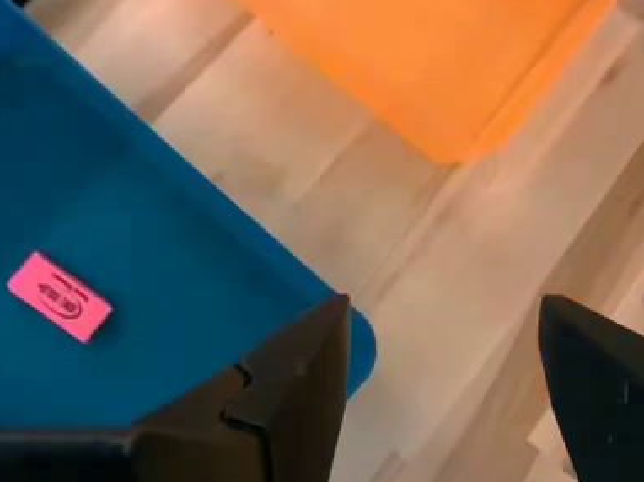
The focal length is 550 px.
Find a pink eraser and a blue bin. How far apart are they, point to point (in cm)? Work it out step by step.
Pink eraser: pixel (48, 289), depth ≈ 26.8 cm
Blue bin: pixel (17, 166), depth ≈ 28.2 cm
Gap across the image ≈ 6.8 cm
Depth gap = 28.2 - 26.8 = 1.4 cm
Distance = √(gap across the image² + depth gap²) = √(6.8² + 1.4²) = 6.9 cm
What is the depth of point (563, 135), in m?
0.328
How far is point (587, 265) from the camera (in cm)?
31.8
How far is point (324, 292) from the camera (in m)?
0.241
